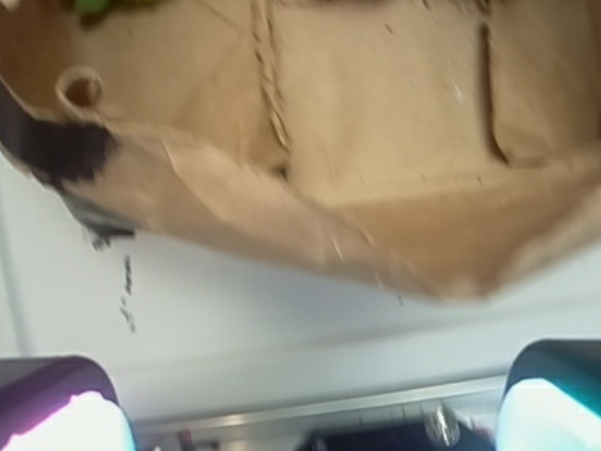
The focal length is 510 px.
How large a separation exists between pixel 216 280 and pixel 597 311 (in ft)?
0.63

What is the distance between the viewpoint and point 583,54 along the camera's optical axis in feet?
0.78

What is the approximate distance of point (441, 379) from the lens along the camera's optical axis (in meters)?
0.26

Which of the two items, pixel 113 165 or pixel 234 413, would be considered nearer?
pixel 113 165

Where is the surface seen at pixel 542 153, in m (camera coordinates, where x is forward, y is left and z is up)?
(0.243, -0.118, 0.035)

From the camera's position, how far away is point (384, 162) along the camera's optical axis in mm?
256

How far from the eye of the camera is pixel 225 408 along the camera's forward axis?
0.851 feet

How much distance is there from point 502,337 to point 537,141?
0.323 ft

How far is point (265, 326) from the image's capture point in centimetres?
25.6

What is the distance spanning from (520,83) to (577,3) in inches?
1.83

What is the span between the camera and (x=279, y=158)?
0.26 meters

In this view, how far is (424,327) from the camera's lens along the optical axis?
0.25 metres

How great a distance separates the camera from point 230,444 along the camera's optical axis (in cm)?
26.2

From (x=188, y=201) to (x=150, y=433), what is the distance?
0.19 metres

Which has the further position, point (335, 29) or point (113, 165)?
point (335, 29)

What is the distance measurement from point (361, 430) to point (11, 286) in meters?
0.19

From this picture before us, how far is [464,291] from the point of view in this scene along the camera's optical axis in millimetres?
113

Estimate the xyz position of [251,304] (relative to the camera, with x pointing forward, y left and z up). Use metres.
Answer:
(0.255, 0.025, -0.040)

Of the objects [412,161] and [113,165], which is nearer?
[113,165]

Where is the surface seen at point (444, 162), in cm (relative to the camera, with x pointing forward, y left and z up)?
(25.4, -7.3, 3.2)

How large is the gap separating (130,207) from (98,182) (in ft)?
0.03
